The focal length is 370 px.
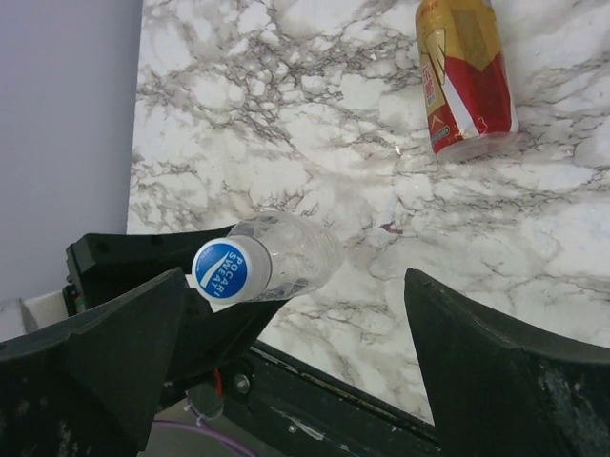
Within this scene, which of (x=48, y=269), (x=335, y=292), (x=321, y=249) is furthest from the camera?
(x=48, y=269)

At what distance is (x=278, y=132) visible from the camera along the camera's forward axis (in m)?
0.511

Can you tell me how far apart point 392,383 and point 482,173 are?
0.262m

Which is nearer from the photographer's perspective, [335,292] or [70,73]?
[335,292]

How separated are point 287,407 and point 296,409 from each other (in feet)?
0.055

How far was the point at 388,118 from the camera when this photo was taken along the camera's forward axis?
426mm

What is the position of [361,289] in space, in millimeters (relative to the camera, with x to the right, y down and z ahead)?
(66, 72, 459)

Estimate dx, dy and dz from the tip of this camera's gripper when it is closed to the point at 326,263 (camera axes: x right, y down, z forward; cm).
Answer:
(1.7, 0.0, 8.3)

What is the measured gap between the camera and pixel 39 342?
8.1 centimetres

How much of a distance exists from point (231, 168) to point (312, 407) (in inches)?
14.32

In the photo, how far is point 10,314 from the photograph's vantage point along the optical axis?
15.0 cm

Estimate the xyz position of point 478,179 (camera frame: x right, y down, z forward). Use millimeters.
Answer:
(174, -53, 378)

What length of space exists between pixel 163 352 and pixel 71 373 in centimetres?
5.0

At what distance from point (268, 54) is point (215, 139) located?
0.149 metres

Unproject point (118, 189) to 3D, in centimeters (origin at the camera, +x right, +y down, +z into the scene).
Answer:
(-37.2, -8.1, 72.9)

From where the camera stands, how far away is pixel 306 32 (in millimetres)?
476

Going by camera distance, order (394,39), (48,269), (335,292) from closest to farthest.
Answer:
1. (394,39)
2. (335,292)
3. (48,269)

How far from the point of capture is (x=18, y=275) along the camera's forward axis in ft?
2.038

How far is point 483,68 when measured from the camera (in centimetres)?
31.6

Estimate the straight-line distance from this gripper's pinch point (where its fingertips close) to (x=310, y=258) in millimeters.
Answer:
66

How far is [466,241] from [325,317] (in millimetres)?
203

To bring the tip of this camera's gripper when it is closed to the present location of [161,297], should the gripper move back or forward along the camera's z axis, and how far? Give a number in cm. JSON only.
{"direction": "back", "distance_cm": 2.3}

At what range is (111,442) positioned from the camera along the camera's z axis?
0.093 meters

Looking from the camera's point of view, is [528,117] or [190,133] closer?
[528,117]

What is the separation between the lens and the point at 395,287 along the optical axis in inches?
17.14

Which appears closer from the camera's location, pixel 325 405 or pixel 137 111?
pixel 325 405

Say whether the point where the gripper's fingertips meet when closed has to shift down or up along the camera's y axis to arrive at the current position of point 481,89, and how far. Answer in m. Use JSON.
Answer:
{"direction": "up", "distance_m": 0.139}
